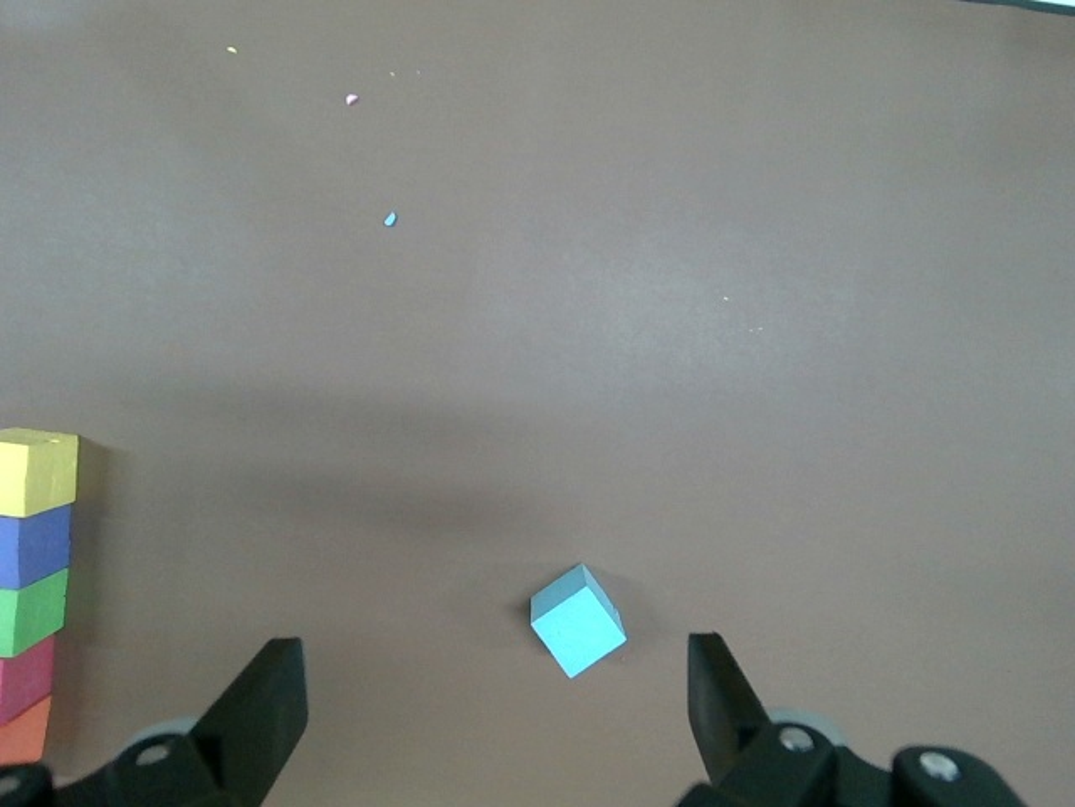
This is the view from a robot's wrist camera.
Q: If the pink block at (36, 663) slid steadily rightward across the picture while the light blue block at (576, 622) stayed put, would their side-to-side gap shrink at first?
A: Yes.
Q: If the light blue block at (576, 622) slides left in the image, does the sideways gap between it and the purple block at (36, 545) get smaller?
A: Yes.
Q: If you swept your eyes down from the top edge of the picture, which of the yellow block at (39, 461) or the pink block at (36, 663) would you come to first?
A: The yellow block.
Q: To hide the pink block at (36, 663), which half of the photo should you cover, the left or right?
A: Left.
